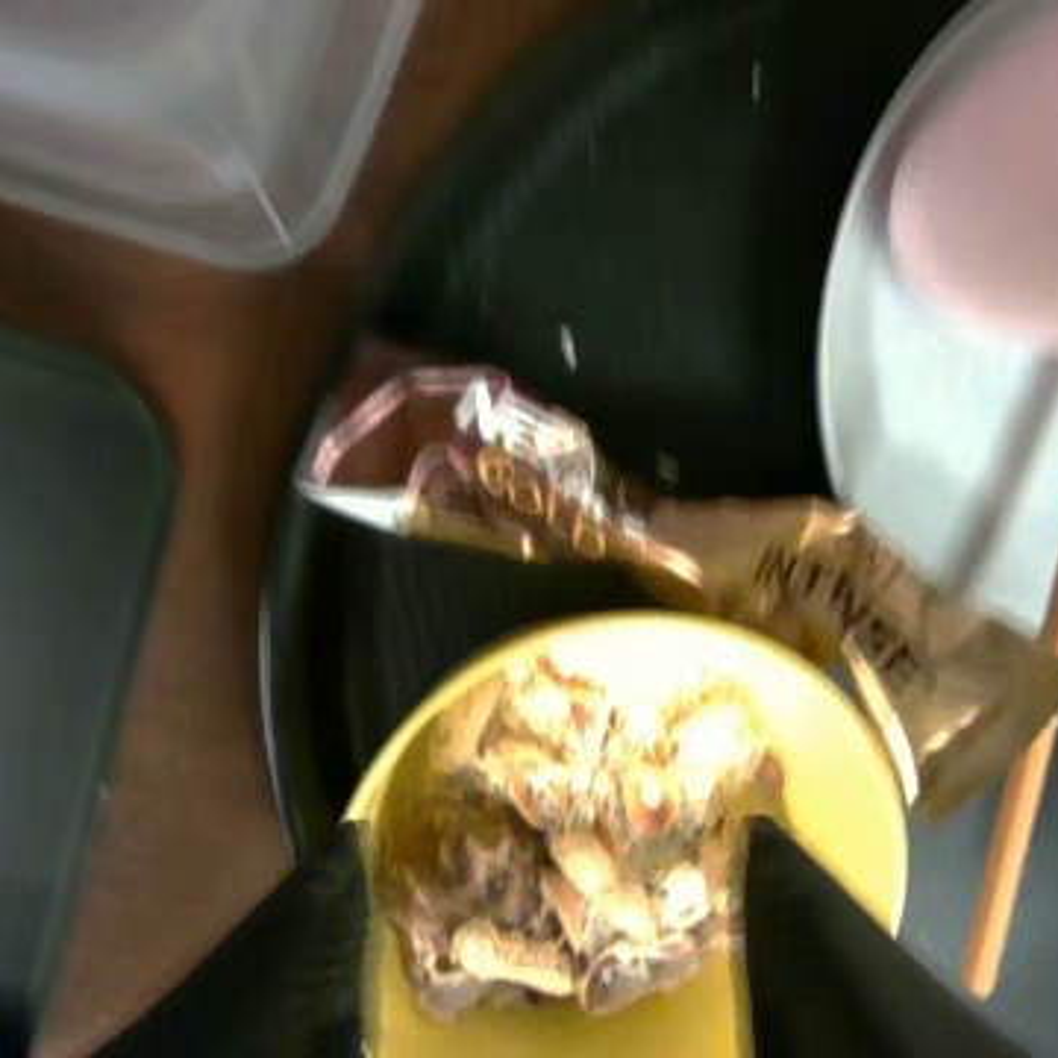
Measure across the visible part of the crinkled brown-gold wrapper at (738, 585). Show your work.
Actual size ~ 15.6 cm
Opposite edges: (351, 389), (1032, 734)
Size in the image = sqrt((1032 - 351)**2 + (734 - 389)**2) = 763 px
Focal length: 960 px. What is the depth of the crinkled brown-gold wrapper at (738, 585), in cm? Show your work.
Distance from the camera = focal length * actual size / size in the image = 960 * 15.6 / 763 = 19.6 cm
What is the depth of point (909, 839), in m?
0.255
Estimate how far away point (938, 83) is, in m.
0.194
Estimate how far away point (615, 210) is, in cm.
21.6
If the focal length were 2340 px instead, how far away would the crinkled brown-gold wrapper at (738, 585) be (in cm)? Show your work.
Distance from the camera = focal length * actual size / size in the image = 2340 * 15.6 / 763 = 47.8 cm
